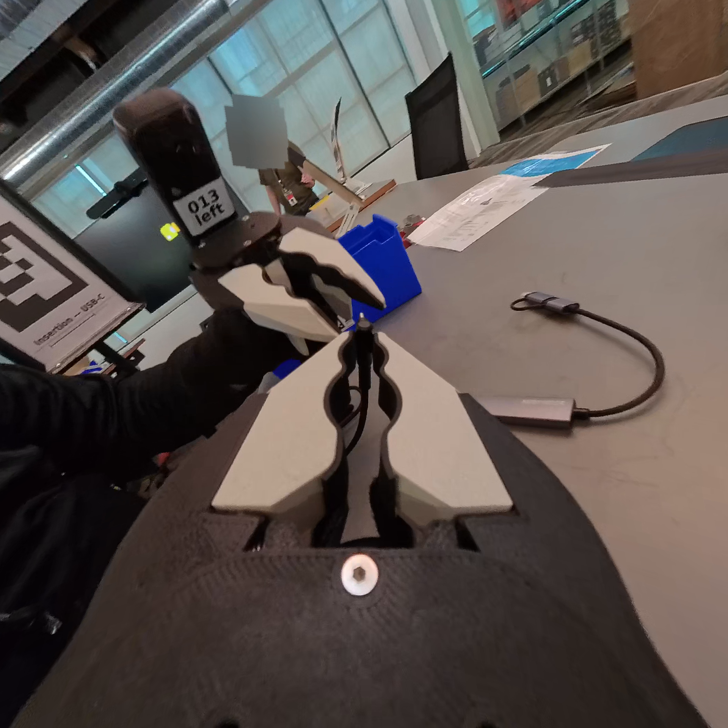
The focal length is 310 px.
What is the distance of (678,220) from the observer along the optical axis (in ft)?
0.884

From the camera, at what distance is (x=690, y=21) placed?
1988mm

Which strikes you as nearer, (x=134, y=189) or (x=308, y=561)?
(x=308, y=561)

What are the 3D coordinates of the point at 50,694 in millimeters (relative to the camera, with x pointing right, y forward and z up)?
(-42, 41, -44)

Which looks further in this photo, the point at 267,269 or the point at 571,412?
the point at 267,269

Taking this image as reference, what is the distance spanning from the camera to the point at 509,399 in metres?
0.223

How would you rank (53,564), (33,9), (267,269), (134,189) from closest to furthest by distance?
(267,269) < (53,564) < (33,9) < (134,189)

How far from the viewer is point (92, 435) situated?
13.31 inches

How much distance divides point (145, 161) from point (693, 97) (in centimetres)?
335.4

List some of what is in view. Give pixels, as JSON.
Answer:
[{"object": "thin black usb-c cable", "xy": [360, 410]}]

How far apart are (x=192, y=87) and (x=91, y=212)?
2264 millimetres

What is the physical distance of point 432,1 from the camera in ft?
12.255

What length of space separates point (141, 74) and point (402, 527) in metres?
5.017

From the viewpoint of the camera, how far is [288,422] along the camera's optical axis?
84mm

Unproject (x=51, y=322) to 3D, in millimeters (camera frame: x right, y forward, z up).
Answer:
(-630, 616, 84)

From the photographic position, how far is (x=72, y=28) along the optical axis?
2765 millimetres

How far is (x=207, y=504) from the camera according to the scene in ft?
0.209

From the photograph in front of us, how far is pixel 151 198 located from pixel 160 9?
2.127m
